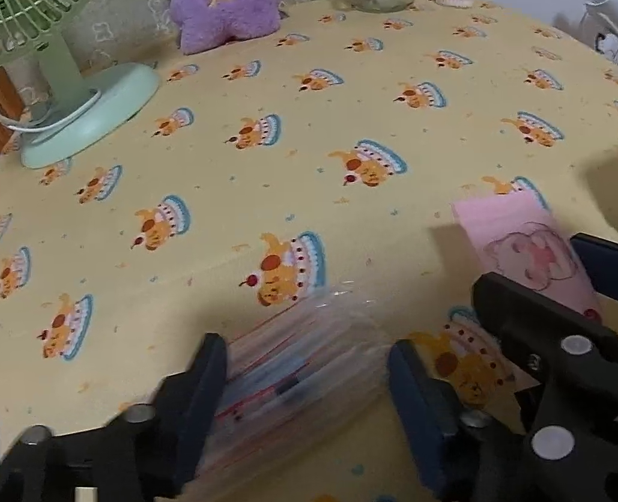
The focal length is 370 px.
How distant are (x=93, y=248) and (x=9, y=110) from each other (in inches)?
16.17

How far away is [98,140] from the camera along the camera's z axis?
275 mm

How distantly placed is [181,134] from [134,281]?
0.417ft

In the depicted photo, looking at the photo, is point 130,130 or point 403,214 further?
point 130,130

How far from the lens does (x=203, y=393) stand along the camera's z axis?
89 millimetres

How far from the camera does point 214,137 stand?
23.4 centimetres

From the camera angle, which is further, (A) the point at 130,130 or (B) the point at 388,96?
(A) the point at 130,130

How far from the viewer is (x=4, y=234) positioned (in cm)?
21.5

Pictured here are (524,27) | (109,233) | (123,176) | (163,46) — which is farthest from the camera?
(163,46)

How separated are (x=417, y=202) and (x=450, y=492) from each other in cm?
13.3

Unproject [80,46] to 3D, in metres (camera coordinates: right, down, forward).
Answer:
(-0.316, -0.284, 0.384)

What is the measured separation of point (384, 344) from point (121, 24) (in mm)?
513

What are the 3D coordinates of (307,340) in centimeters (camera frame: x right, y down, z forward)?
(-0.1, 3.3, 13.3)

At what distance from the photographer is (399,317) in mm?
135

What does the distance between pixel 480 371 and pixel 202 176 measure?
0.176m

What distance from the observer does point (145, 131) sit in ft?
0.859

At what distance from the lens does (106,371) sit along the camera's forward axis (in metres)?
0.136

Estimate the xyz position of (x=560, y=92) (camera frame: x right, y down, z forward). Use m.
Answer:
(0.198, -0.125, 0.222)

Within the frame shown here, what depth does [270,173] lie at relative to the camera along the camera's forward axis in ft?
0.653

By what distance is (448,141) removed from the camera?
0.644ft

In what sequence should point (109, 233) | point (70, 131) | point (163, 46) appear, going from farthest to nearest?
1. point (163, 46)
2. point (70, 131)
3. point (109, 233)

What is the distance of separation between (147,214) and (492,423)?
0.633 feet

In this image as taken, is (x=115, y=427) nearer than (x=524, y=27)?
Yes
